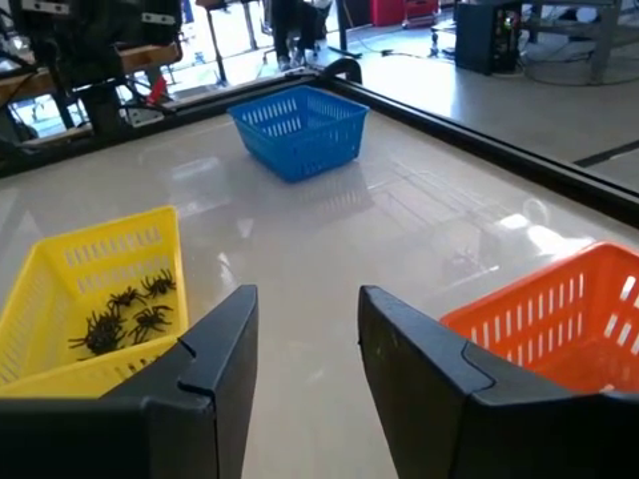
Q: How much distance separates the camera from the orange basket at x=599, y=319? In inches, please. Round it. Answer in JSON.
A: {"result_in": 10}
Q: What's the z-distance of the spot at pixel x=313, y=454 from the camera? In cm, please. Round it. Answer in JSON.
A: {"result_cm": 21}
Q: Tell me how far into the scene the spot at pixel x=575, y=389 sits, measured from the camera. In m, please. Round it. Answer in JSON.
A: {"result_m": 0.23}
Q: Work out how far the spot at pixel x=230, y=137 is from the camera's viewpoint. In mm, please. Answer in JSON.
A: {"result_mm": 638}
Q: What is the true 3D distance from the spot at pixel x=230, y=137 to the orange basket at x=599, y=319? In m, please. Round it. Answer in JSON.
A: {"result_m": 0.52}
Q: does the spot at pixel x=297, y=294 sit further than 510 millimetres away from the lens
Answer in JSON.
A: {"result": false}
